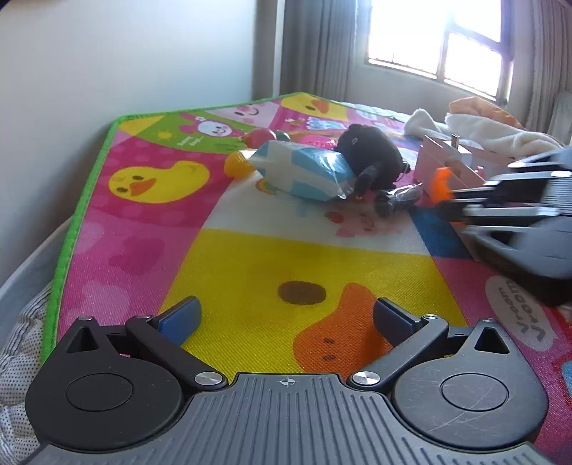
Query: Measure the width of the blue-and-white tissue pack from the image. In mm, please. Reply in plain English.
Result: A gripper closing on the blue-and-white tissue pack needs an opening of about 53 millimeters.
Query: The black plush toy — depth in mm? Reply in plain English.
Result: The distance from the camera to the black plush toy comes out to 271 millimeters.
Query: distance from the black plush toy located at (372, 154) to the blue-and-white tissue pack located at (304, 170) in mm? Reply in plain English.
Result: The distance separating the black plush toy and the blue-and-white tissue pack is roughly 88 millimeters.
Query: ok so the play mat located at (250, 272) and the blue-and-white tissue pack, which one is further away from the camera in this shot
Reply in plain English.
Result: Of the play mat and the blue-and-white tissue pack, the one with the larger depth is the blue-and-white tissue pack.
